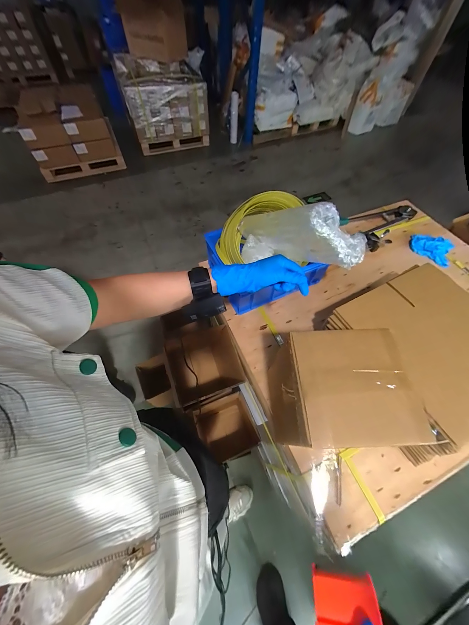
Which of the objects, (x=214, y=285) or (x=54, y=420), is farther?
(x=214, y=285)

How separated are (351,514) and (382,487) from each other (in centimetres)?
9.3

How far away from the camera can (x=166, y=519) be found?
25.3 centimetres

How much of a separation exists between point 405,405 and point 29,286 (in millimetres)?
507

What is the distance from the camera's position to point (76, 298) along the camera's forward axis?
260 millimetres

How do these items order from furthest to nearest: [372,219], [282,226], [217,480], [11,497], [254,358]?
[372,219], [254,358], [282,226], [217,480], [11,497]

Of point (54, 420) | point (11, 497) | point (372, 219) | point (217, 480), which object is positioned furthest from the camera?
point (372, 219)

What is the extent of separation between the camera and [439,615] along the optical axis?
877 millimetres

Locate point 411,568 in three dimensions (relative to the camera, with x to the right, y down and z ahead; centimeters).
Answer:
(73.0, 106.0, 93.2)

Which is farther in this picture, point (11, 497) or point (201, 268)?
point (201, 268)

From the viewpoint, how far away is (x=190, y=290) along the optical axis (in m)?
0.39

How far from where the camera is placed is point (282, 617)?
0.81 m

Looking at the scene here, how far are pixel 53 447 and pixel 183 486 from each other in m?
0.19

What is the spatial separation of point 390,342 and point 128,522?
1.418 ft

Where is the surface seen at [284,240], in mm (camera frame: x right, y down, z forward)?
(126, -183, 571)

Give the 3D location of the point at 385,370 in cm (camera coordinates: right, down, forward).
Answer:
(25.0, 9.6, 37.4)

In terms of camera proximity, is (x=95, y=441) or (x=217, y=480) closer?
(x=95, y=441)

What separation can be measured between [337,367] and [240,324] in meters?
0.37

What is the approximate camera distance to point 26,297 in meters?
0.20

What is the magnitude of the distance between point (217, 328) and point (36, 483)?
0.57 metres

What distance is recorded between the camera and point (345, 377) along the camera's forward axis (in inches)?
14.43

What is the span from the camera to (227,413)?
990 mm

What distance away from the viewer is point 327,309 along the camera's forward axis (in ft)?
2.39
